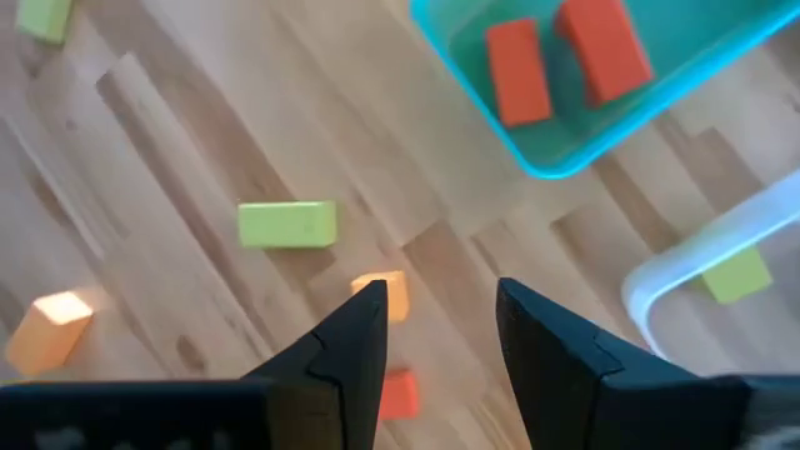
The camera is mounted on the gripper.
Once the image is turned upside down by a half-turn rotation, is the orange block near (513, 38) on the right or left of the light green rectangular bar block near (48, 23)? Answer in JSON. Answer: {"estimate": "left"}
If this photo were flipped vertically, top to bottom, would the orange block near (513, 38) be on the right or left side of the light green rectangular bar block near (48, 23)? Answer in JSON. Answer: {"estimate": "right"}
